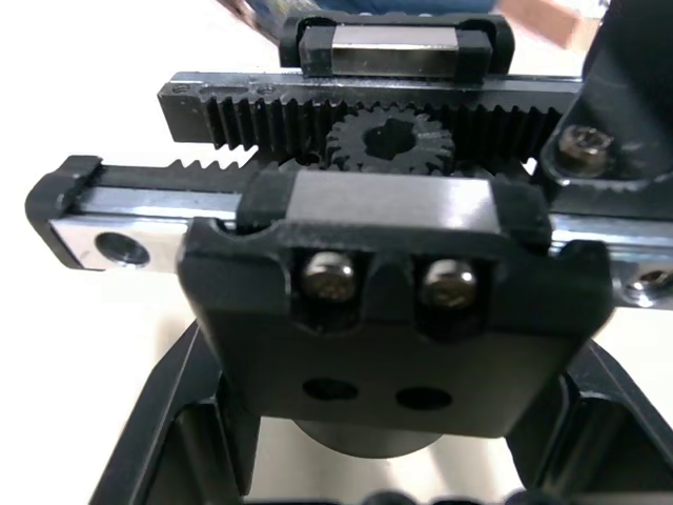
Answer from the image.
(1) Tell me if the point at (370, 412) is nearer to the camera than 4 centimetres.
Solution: no
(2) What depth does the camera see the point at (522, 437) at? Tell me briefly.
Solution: It's about 7.3 centimetres away.
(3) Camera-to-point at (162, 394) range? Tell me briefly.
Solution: Close to 6.2 centimetres.
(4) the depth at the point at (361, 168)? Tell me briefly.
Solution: The camera is 6.1 centimetres from the point at (361, 168).
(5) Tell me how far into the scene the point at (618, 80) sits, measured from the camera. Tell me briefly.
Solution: I'd estimate 6.1 centimetres.
